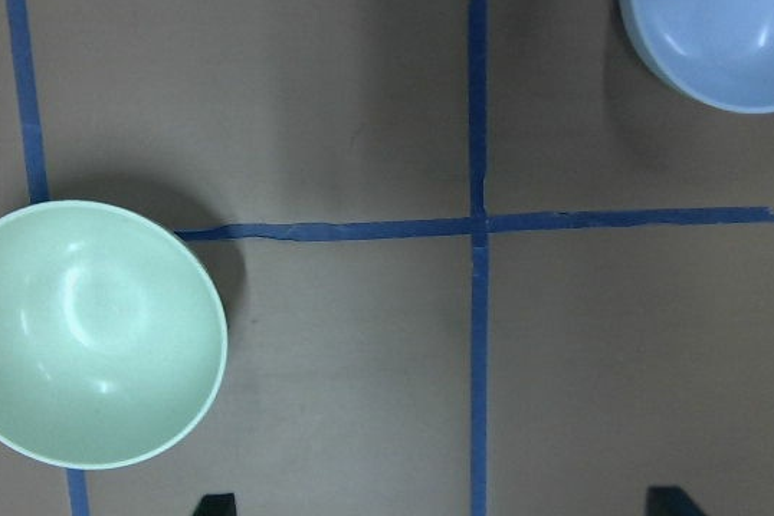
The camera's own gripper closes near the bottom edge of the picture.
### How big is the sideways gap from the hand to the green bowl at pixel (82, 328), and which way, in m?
0.182 metres to the left.

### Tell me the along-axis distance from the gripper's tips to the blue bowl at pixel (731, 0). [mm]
224 millimetres.

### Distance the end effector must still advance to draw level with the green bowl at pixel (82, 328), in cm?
20.9 centimetres.

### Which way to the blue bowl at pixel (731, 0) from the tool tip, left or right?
Right.

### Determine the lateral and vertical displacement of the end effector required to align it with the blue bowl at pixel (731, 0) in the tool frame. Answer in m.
0.174 metres to the right / 0.178 metres up.

